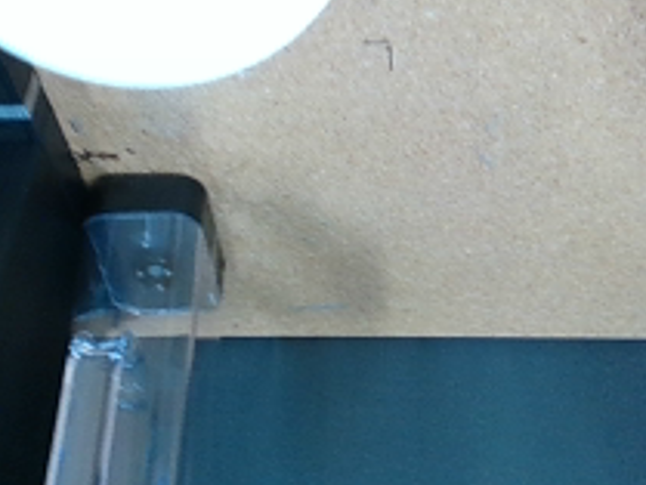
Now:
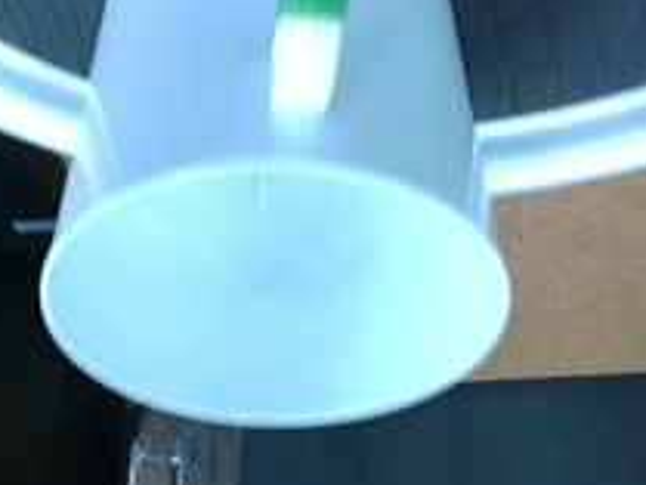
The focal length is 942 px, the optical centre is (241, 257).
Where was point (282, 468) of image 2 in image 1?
[240, 410]
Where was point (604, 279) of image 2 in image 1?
[577, 225]
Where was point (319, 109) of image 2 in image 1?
out of view
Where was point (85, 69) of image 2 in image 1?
out of view
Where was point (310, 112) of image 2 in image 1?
out of view
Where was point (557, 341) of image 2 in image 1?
[528, 295]
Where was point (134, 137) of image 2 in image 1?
out of view
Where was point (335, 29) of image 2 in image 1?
out of view
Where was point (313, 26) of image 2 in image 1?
out of view
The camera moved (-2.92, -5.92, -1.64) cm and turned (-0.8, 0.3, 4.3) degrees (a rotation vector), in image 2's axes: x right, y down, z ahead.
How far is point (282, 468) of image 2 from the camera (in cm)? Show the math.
Match in image 1: (240, 410)
Lens distortion: small
With the camera's turn undone = (240, 410) rotated by (0.8, -0.3, -4.3) degrees = (246, 396)
Shift in y = 396 - 468 = -72 px
Pixels from centre = 396 - 257 = 139 px
Depth = (focal length * move down - pixels from centre * move ahead) / shift = (942 * (-5.92) - 139 * (-1.64)) / (-72) = (-5576.64 - (-227.96)) / (-72) = -5348.68 / (-72) = 74.3 cm
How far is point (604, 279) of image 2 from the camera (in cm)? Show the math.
Match in image 1: (577, 225)
Lens distortion: small
With the camera's turn undone = (577, 225) rotated by (0.8, -0.3, -4.3) degrees = (568, 187)
Shift in y = 187 - 279 = -92 px
Pixels from centre = 187 - 257 = -70 px
Depth = (focal length * move down - pixels from centre * move ahead) / shift = (942 * (-5.92) - (-70) * (-1.64)) / (-92) = (-5576.64 - 114.8) / (-92) = -5691.44 / (-92) = 61.9 cm
